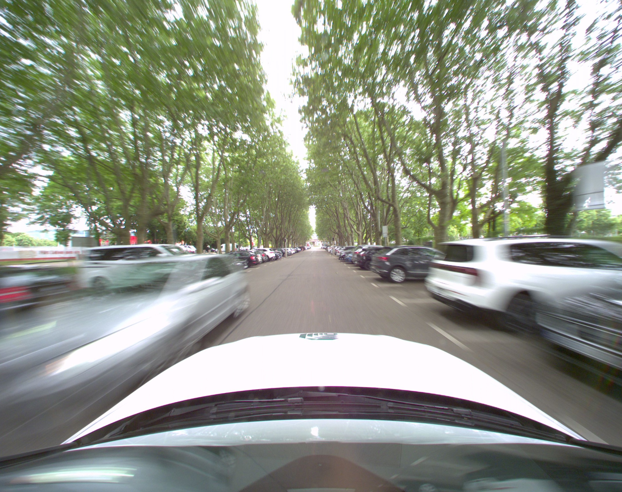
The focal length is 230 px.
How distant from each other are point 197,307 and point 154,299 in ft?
1.79

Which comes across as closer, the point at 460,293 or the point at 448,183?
the point at 460,293

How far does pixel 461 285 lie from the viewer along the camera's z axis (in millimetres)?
4258

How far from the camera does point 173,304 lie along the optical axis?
3043 mm

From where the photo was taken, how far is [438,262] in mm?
5071

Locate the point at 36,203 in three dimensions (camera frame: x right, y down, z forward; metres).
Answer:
(-26.94, -3.92, 22.49)

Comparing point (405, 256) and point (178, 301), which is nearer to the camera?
point (178, 301)

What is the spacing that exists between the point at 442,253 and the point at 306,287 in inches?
196

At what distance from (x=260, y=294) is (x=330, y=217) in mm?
69120

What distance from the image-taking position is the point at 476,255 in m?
4.26

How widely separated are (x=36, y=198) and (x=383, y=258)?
32.2 metres

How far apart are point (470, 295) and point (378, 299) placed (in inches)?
99.8

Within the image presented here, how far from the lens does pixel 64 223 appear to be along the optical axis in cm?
3908

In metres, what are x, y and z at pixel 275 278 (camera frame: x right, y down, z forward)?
(-1.99, 1.67, 11.54)

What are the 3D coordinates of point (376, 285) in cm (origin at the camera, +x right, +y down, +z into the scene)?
(234, 151, 885)

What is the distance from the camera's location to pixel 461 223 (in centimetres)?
4084

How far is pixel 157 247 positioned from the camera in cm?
970

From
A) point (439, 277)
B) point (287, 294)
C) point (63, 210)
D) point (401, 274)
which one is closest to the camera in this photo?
point (439, 277)

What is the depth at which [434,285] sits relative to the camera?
5083 millimetres

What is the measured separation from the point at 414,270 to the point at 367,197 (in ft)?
74.5

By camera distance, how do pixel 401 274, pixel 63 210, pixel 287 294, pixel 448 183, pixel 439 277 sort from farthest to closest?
pixel 63 210
pixel 448 183
pixel 401 274
pixel 287 294
pixel 439 277

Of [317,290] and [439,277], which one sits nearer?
[439,277]

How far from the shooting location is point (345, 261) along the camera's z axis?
22.1 metres
